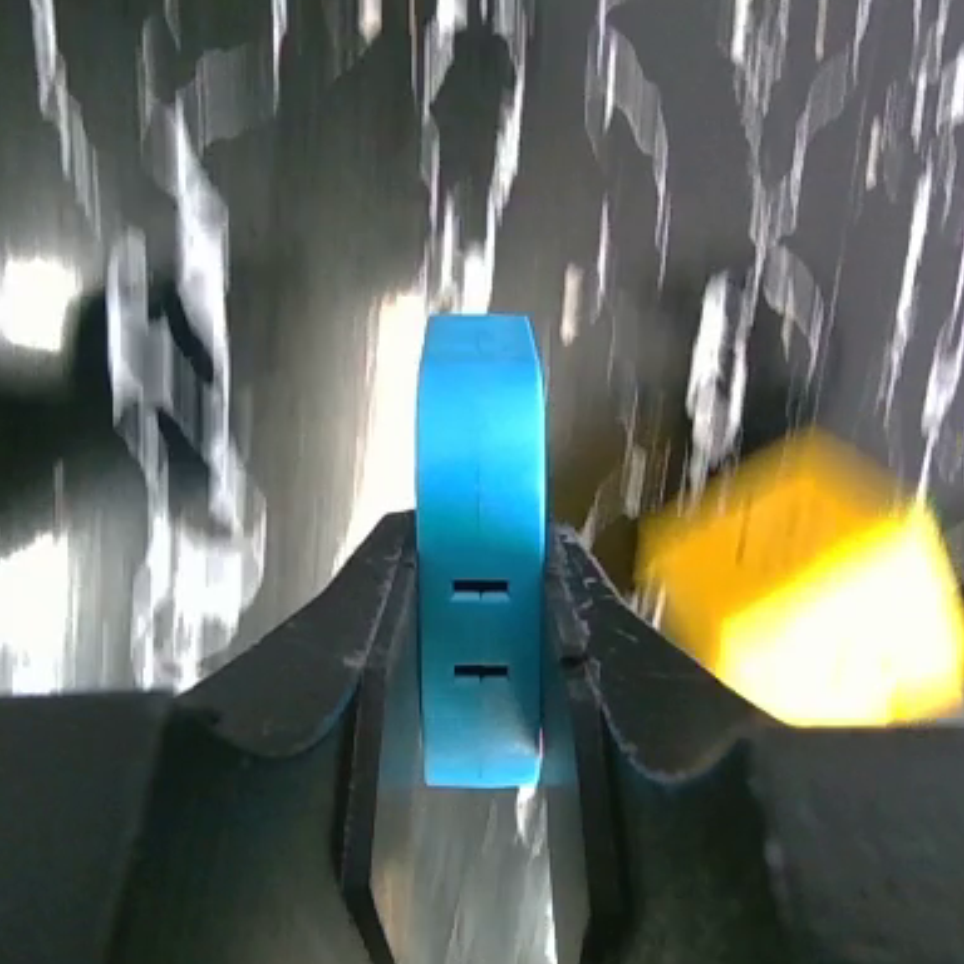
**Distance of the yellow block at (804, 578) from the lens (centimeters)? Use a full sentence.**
In camera coordinates, the yellow block at (804, 578) has a depth of 22.8 centimeters.

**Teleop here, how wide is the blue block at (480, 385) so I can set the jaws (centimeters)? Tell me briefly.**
Measured across, the blue block at (480, 385) comes to 1.6 centimeters.

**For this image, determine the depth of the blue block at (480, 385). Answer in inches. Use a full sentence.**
Looking through the camera, the blue block at (480, 385) is about 4.9 inches away.

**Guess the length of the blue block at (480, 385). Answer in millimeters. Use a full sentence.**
The physical length of the blue block at (480, 385) comes to roughly 66 millimeters.

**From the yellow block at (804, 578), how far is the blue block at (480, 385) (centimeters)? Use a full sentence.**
The distance of the yellow block at (804, 578) from the blue block at (480, 385) is about 13.4 centimeters.

